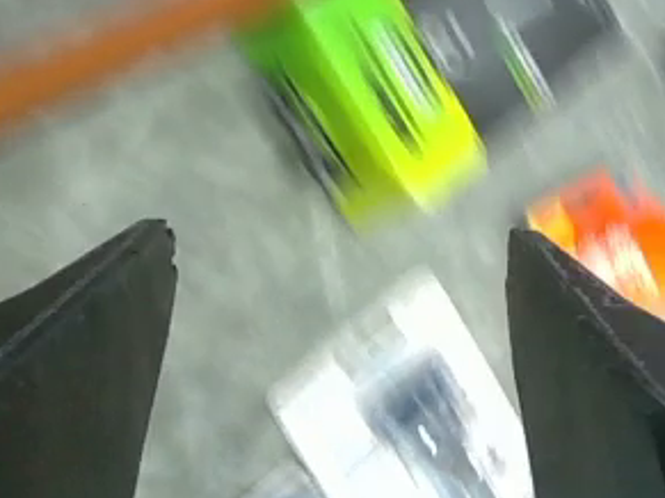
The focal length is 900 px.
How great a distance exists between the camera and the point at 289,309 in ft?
1.24

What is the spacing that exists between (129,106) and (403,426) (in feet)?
0.59

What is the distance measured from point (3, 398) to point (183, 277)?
0.886ft

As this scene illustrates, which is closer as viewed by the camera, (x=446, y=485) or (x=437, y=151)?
(x=437, y=151)

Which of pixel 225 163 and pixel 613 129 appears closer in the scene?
pixel 225 163

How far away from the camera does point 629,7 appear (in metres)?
0.56

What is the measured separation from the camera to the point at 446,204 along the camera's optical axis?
1.437 feet

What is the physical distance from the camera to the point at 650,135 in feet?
1.78

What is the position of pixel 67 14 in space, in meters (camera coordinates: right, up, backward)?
(-0.104, 0.092, -0.346)

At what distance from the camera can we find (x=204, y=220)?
0.36 metres

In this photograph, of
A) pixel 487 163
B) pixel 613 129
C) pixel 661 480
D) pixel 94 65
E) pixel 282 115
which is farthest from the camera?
pixel 613 129

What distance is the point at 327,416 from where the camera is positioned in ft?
1.25

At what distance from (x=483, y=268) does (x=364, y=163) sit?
0.11 meters

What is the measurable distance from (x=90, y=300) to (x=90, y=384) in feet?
0.03

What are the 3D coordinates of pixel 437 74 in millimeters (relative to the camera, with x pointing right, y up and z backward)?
(45, 75, -376)

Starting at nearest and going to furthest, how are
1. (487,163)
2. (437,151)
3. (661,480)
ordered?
(661,480) → (437,151) → (487,163)

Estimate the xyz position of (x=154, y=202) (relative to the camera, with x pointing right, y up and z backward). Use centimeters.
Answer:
(-6.9, 1.9, -35.4)

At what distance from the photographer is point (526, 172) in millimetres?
473

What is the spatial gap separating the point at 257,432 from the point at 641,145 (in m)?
0.31

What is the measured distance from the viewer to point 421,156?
0.36 meters

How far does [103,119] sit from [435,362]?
0.18 meters

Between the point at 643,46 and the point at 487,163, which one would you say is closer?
the point at 487,163

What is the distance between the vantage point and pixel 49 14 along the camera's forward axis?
0.34 m
